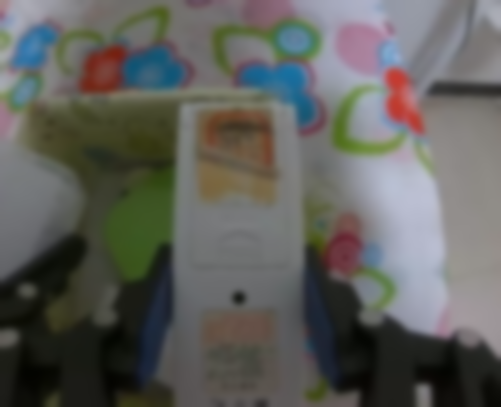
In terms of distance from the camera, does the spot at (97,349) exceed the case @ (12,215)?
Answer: no
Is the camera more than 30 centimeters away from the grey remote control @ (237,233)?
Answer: no
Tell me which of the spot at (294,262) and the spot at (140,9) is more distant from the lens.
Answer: spot at (140,9)
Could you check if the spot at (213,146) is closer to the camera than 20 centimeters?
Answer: yes
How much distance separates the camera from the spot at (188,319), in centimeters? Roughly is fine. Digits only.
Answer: 10
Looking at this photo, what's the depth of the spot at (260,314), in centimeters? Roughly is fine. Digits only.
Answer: 10
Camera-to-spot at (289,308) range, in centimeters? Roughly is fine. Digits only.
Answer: 11
